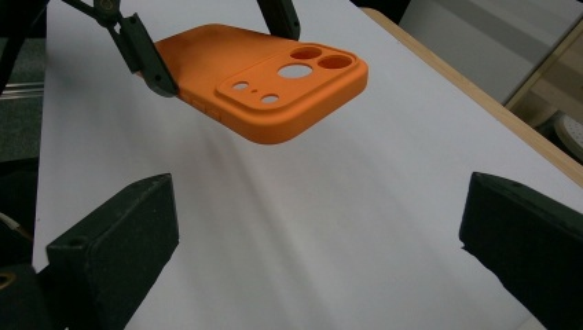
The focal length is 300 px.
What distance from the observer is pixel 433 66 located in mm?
521

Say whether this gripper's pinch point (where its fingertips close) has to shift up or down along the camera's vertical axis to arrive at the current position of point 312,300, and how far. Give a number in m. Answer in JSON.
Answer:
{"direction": "down", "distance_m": 0.081}

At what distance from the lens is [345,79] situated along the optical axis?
14.0cm

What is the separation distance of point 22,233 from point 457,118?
48.6 centimetres

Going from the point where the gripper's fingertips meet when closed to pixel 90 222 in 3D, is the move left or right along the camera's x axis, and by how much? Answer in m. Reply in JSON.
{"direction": "left", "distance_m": 0.050}

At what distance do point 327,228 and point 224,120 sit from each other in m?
0.135

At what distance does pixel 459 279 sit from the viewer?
0.735 feet

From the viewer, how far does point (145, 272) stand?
2.81 inches

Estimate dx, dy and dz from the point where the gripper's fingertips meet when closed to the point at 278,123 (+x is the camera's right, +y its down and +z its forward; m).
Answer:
(-0.014, -0.023, 0.007)

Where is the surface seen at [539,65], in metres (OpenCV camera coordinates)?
(1.000, -0.399, 1.192)

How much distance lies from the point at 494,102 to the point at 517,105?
107.6cm

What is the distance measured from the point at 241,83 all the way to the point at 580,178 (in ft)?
1.541

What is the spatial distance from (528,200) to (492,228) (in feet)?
0.042

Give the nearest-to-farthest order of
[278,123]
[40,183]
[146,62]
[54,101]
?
[278,123] → [146,62] → [40,183] → [54,101]

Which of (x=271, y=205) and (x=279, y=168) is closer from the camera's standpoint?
(x=271, y=205)

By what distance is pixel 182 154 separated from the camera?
9.96 inches

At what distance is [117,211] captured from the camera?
65 millimetres

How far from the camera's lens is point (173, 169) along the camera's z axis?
0.241 metres

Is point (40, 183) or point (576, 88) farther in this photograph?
point (576, 88)

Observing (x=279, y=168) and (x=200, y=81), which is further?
(x=279, y=168)

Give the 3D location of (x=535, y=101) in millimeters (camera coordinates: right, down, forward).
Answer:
(1104, -287, 1338)

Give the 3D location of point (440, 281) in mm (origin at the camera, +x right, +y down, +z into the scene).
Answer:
(111, 87, 220)

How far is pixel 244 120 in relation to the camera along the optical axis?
4.78 inches

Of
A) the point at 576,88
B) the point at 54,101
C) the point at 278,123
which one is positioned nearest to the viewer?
the point at 278,123

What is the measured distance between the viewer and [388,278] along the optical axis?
0.701 ft

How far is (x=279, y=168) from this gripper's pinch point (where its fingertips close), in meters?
0.154

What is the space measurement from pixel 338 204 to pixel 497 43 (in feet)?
4.770
